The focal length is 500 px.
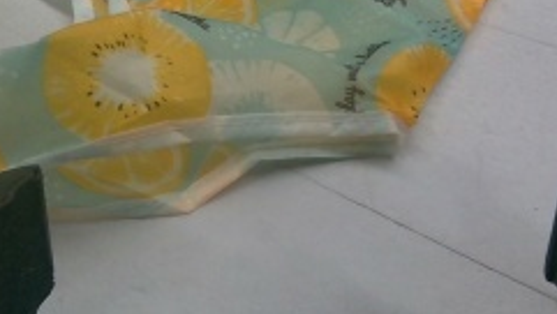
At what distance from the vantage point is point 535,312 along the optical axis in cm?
13.4

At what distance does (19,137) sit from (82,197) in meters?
0.032

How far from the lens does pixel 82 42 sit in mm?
124

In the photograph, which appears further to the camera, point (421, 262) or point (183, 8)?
point (183, 8)

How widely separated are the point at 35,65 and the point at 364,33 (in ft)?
0.354

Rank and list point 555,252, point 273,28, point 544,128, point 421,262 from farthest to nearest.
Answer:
1. point 273,28
2. point 544,128
3. point 421,262
4. point 555,252

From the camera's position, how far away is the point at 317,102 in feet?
0.503

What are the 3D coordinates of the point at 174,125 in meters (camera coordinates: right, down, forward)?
(-0.029, -0.009, 0.138)

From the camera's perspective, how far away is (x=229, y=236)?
0.149 metres

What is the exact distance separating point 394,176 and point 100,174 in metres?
0.088

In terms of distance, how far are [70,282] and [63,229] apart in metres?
0.018

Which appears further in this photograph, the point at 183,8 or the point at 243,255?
the point at 183,8

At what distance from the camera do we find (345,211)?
0.500 feet

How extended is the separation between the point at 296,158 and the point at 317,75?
2.7 cm

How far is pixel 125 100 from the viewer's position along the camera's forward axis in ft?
0.425

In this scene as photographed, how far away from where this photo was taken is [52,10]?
0.699ft

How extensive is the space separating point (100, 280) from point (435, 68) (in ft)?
0.416

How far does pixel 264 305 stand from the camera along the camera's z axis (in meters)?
0.138

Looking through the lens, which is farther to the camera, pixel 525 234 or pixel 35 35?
pixel 35 35

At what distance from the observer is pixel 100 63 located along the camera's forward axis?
0.415 feet

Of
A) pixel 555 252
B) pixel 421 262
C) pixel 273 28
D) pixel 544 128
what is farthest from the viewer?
pixel 273 28

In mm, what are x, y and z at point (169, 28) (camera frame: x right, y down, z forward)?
(-32, -37, 144)

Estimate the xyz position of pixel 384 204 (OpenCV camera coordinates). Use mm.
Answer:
(32, 14, 153)
